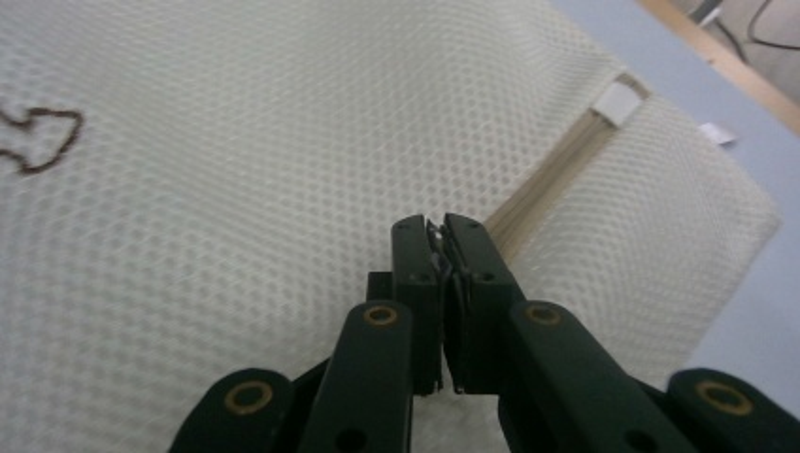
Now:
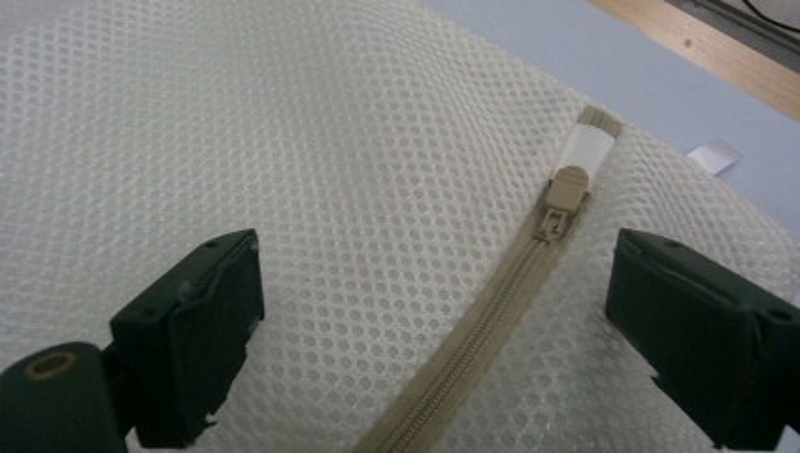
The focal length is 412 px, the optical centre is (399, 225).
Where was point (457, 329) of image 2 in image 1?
[501, 214]
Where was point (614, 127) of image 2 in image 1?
[643, 93]
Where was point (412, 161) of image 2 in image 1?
[481, 83]
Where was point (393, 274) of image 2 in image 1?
[455, 163]
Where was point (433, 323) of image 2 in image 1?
[482, 206]
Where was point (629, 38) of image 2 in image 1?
[664, 39]
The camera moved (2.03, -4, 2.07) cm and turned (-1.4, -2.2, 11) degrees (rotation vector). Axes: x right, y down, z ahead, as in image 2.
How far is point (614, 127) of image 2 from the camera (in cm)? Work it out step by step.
In image 1: (643, 93)
Lens distortion: small
Without the rotation = (643, 93) rotated by (1.4, 2.2, -11) degrees = (635, 31)
Parallax in y = 31 - 127 = -96 px
Pixels from centre = 31 - 225 = -194 px
Depth = (focal length · move down - pixels from centre · move ahead) / parallax = (412 · (-4) - (-194) · 2.07) / (-96) = (-1648 - (-401.58)) / (-96) = -1246.42 / (-96) = 13.0 cm
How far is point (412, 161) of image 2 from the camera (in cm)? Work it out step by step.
In image 1: (481, 83)
Lens distortion: small
Without the rotation = (481, 83) rotated by (1.4, 2.2, -11) degrees = (468, 56)
Parallax in y = 56 - 161 = -105 px
Pixels from centre = 56 - 225 = -169 px
Depth = (focal length · move down - pixels from centre · move ahead) / parallax = (412 · (-4) - (-169) · 2.07) / (-105) = (-1648 - (-349.83)) / (-105) = -1298.17 / (-105) = 12.4 cm
